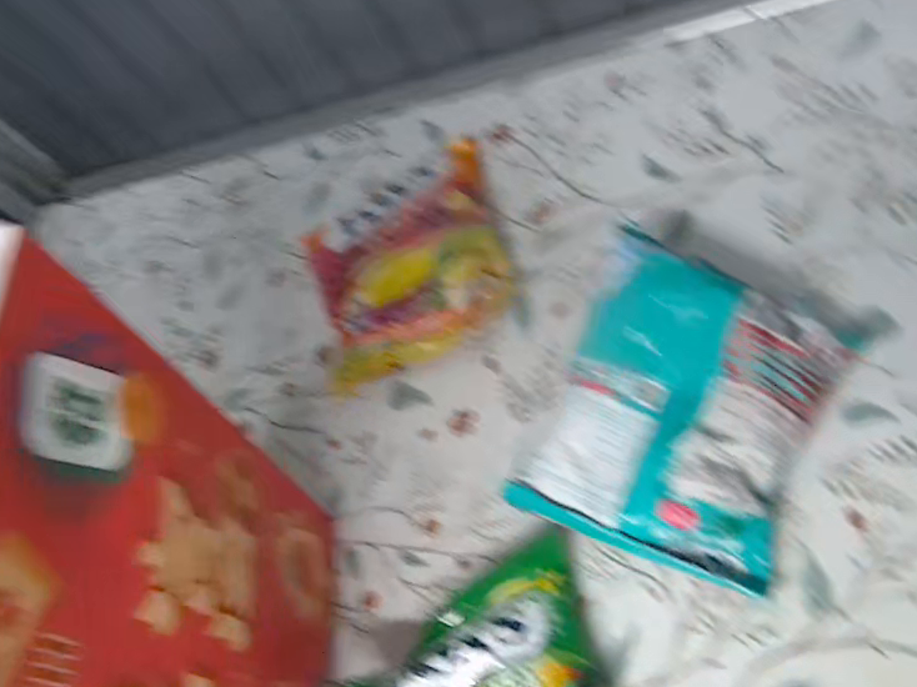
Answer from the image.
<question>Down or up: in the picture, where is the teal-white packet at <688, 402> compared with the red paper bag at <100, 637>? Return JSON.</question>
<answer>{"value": "up"}</answer>
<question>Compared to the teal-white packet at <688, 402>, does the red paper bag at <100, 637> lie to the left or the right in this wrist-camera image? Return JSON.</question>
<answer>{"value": "left"}</answer>
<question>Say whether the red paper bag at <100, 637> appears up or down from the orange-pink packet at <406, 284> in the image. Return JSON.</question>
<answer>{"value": "down"}</answer>
